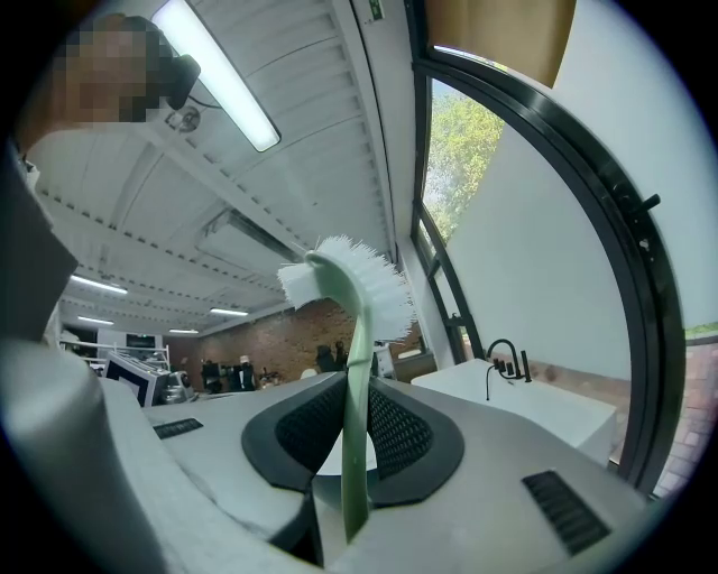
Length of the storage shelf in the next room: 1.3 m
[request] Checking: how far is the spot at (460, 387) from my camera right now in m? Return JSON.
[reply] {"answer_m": 1.42}
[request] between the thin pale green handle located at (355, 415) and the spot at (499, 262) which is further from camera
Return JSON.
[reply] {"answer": "spot at (499, 262)"}
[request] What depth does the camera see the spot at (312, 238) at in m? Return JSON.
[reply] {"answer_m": 3.55}
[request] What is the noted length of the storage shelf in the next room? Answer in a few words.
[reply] 1.3 m
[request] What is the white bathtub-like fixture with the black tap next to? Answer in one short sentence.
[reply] It is next to the black-framed window.
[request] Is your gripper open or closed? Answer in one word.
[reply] Closed
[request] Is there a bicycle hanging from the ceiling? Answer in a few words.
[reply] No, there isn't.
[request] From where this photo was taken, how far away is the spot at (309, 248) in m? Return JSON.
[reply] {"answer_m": 3.87}
